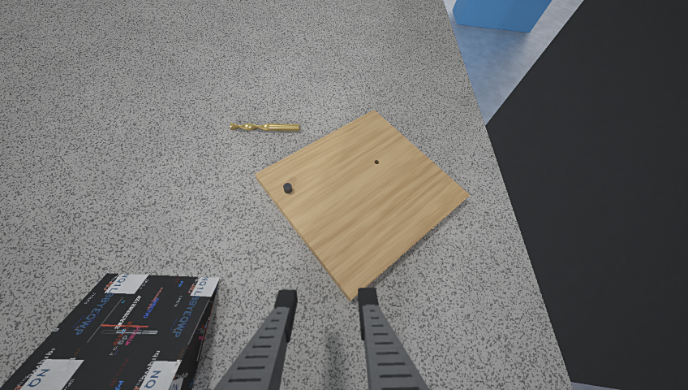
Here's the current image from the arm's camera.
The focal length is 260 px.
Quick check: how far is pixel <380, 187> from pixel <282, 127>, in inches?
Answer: 5.2
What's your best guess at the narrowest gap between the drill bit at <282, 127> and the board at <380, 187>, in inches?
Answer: 1.2
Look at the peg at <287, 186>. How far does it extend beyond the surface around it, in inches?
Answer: 0.3
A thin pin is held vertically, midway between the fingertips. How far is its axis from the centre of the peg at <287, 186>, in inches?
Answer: 4.4
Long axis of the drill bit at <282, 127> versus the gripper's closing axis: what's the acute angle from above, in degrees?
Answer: 2
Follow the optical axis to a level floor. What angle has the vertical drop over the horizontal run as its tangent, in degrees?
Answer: 60
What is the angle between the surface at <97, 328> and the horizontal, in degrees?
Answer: 28
